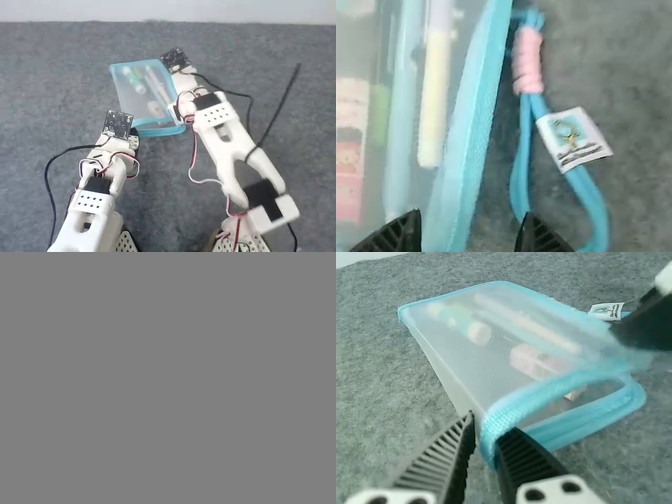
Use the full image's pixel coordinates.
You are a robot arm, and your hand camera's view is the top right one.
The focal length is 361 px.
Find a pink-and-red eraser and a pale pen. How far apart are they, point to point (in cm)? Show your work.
Pink-and-red eraser: pixel (342, 146), depth ~ 17.8 cm
Pale pen: pixel (435, 70), depth ~ 17.8 cm
Gap across the image ~ 5.9 cm
Depth gap = 17.8 - 17.8 = 0.0 cm
Distance = sqrt(gap across the image**2 + depth gap**2) = sqrt(5.9**2 + 0.0**2) = 5.9 cm
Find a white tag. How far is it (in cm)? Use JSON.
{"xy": [572, 140], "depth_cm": 18.6}
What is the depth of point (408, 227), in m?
0.112
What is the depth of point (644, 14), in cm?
20.6
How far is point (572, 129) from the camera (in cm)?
18.8
